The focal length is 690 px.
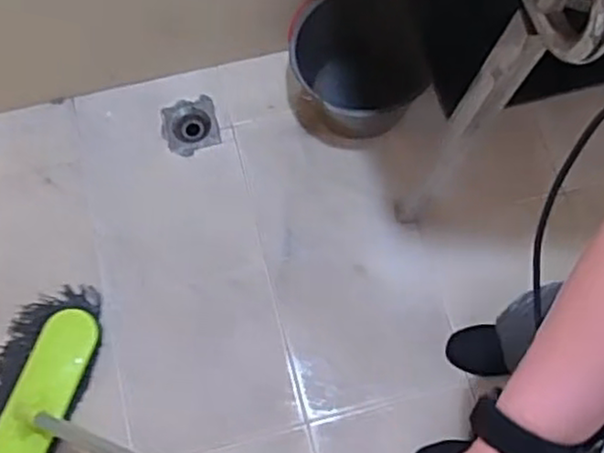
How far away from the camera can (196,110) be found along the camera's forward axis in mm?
1412

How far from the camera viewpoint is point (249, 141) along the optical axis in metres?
1.40

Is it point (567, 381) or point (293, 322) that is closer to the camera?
point (567, 381)

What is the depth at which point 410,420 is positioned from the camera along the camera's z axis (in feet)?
4.01

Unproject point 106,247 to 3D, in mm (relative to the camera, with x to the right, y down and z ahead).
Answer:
(-368, 40, 1307)

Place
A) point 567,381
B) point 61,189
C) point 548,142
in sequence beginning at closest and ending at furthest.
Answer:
point 567,381 < point 548,142 < point 61,189

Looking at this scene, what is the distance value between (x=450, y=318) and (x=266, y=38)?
0.67 m

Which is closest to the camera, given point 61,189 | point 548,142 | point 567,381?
point 567,381

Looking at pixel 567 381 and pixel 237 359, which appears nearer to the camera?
pixel 567 381

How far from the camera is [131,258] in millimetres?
1305

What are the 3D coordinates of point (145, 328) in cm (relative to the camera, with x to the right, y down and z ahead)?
(-28.5, 18.7, 126.2)

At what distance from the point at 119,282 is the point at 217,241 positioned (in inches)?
7.77

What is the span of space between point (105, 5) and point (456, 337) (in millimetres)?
878

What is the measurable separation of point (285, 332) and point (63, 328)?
393mm

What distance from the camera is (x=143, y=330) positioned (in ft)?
4.13

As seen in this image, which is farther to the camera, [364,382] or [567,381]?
[364,382]

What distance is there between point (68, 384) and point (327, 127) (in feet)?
2.23

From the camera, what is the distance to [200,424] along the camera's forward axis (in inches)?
47.60

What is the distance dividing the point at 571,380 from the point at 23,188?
3.895ft

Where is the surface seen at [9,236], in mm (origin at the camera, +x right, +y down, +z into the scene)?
(-551, 19, 1312)

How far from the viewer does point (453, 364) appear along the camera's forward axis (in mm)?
1248

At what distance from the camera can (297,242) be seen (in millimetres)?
1327

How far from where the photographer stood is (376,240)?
1321 mm
